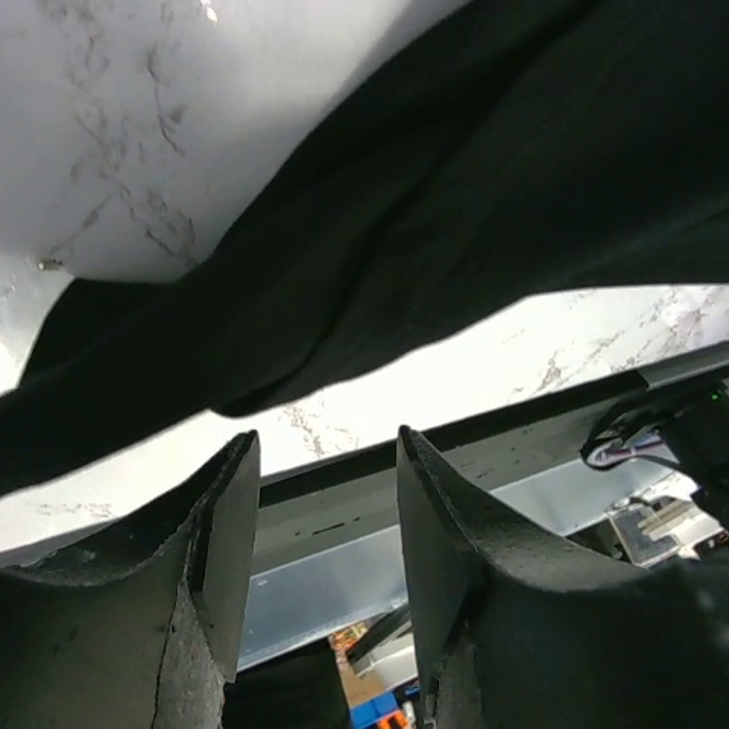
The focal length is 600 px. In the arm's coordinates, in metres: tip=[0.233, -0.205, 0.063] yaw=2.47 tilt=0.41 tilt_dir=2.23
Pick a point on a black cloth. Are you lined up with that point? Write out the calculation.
Black cloth: pixel (552, 145)
Going straight down, the gripper lands at: (283, 350)
Error right in the image ≈ 0.075 m
Error up in the image ≈ 0.043 m
Image right, in the arm's axes = (cos(yaw), sin(yaw)) = (cos(2.47), sin(2.47)) = (-0.783, 0.622)
Image up, in the arm's axes = (-sin(yaw), cos(yaw)) = (-0.622, -0.783)
Move = error right * image right + error up * image up = 0.075 * (-0.783, 0.622) + 0.043 * (-0.622, -0.783) = (-0.085, 0.013) m
Goal = tip + move = (0.233, -0.205) + (-0.085, 0.013) = (0.148, -0.192) m
Length of the move = sqrt((-0.085)^2 + 0.013^2) = 0.086 m
Lined up (within 0.02 m)? 0.086 >= 0.02, so no
